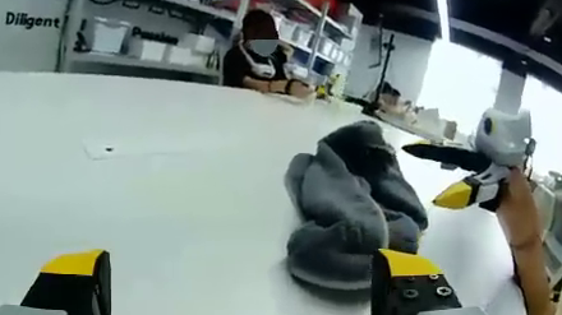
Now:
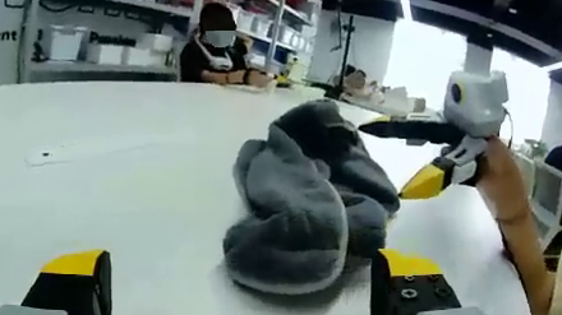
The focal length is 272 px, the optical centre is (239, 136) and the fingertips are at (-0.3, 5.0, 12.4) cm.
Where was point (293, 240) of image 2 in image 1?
[348, 246]
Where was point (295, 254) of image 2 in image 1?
[349, 257]
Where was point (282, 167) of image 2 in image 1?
[331, 181]
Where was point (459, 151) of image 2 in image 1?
[485, 174]
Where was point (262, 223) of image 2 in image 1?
[325, 230]
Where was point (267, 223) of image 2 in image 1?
[330, 230]
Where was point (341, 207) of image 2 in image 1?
[384, 221]
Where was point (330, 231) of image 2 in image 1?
[376, 241]
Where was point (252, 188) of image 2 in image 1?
[308, 198]
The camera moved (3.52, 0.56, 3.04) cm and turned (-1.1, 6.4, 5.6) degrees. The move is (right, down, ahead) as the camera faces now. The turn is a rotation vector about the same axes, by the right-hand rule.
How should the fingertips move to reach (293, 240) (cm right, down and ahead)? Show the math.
Match in image 1: (348, 246)
Lens distortion: too large to triangulate
Estimated depth ≈ 16.2 cm
Right of the camera ≈ 3.4 cm
Down from the camera ≈ 6.6 cm
From the fingertips = (right, down, depth) − fingertips = (3.4, 6.6, 16.2) − (-0.3, 5.0, 12.4) = (3.7, 1.6, 3.8) cm
Would closing now pinch that exact spot? no
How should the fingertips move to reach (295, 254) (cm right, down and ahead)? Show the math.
Match in image 1: (349, 257)
Lens distortion: too large to triangulate
Estimated depth ≈ 15.9 cm
Right of the camera ≈ 3.6 cm
Down from the camera ≈ 7.5 cm
From the fingertips = (right, down, depth) − fingertips = (3.6, 7.5, 15.9) − (-0.3, 5.0, 12.4) = (3.9, 2.5, 3.5) cm
Would closing now pinch that exact spot? no
